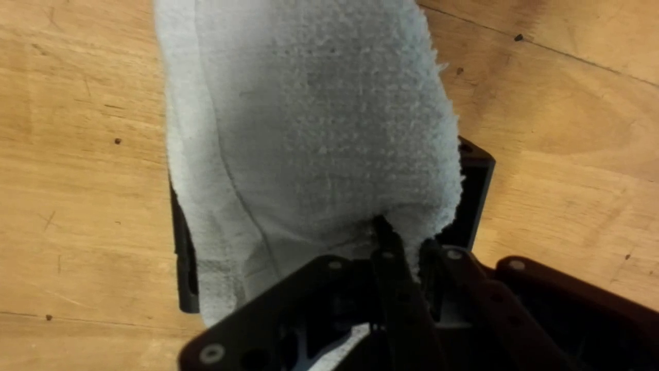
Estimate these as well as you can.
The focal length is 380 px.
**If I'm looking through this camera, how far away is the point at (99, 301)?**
0.316 meters

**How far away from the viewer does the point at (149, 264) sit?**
0.308 meters

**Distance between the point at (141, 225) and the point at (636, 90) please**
0.409 meters

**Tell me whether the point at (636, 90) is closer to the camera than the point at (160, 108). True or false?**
False

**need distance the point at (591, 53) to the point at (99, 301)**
0.440 meters

